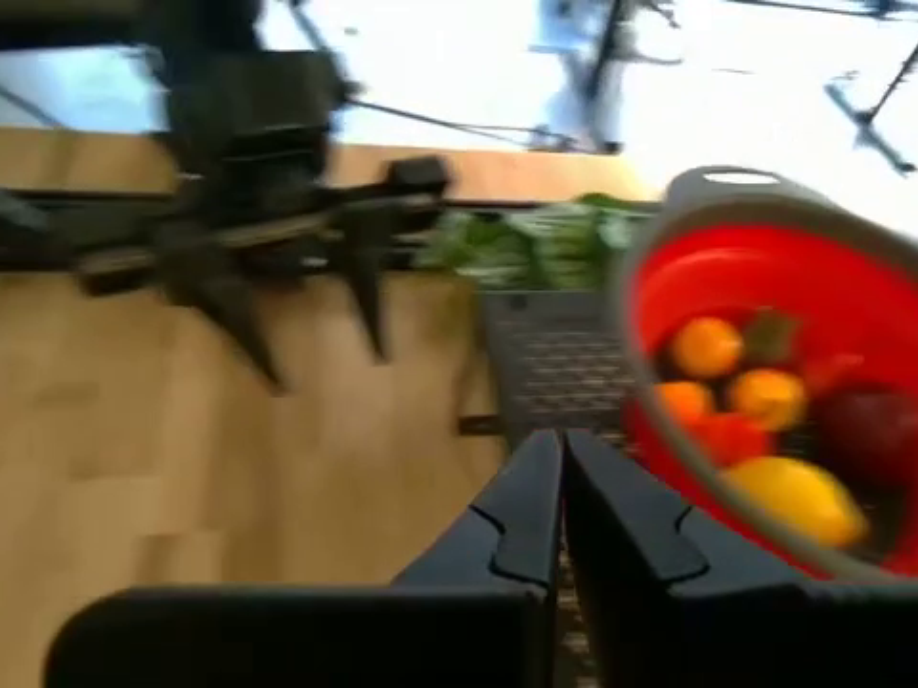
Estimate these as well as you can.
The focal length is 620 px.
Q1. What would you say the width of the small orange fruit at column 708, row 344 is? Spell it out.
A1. three centimetres

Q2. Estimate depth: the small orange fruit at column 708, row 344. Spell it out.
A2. thirty-one centimetres

